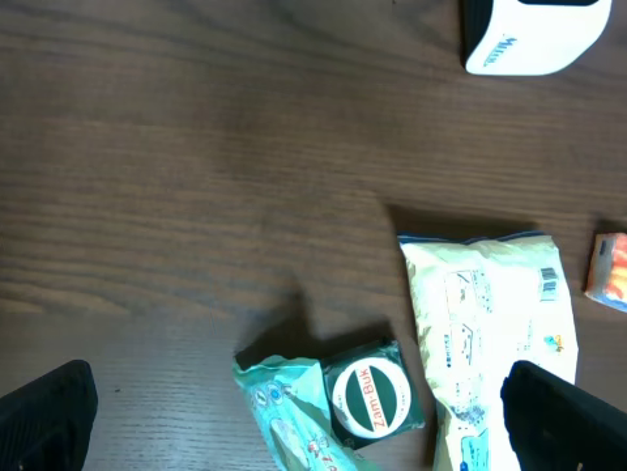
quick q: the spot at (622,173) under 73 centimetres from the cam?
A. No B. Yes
B
